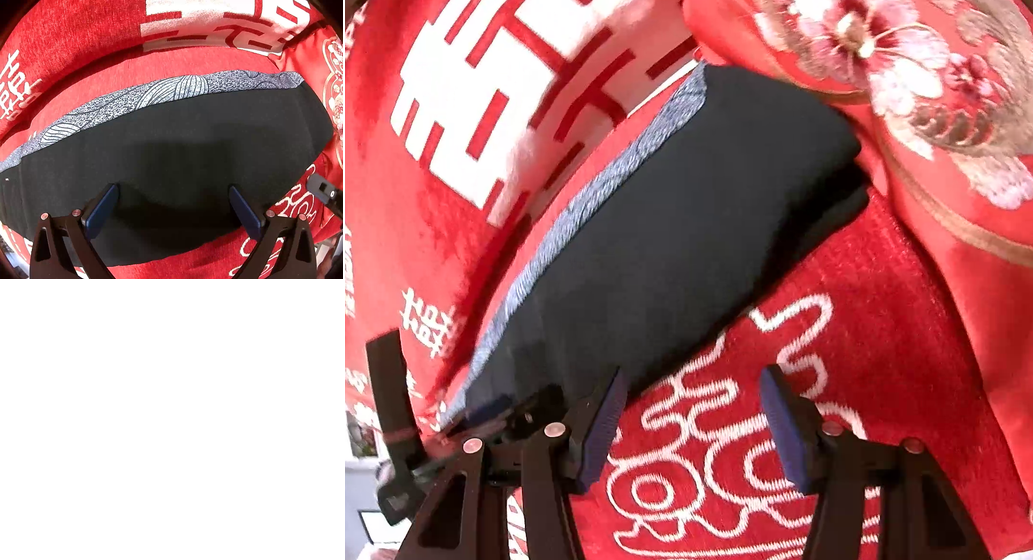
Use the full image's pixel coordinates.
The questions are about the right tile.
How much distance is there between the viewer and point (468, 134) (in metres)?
0.205

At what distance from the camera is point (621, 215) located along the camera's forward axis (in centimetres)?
18.7

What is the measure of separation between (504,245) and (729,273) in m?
0.326

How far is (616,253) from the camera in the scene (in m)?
0.184

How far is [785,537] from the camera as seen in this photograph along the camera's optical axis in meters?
0.096

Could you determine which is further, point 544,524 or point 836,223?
point 836,223

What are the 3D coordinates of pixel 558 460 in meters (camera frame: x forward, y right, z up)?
(0.063, -0.035, -0.047)

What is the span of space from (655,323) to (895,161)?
0.135 metres

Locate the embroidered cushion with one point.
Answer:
[939, 90]

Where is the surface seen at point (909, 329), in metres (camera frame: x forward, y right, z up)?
(0.094, 0.089, -0.018)

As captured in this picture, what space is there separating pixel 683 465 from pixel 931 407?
12.5 cm

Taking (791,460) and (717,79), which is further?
(717,79)

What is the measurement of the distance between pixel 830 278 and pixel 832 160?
0.167 feet

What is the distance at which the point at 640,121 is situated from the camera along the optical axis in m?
0.247

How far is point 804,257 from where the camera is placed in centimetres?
12.8

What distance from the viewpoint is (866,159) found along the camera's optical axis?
0.103 m

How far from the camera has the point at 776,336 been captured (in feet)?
0.418

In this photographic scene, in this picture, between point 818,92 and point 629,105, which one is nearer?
point 818,92
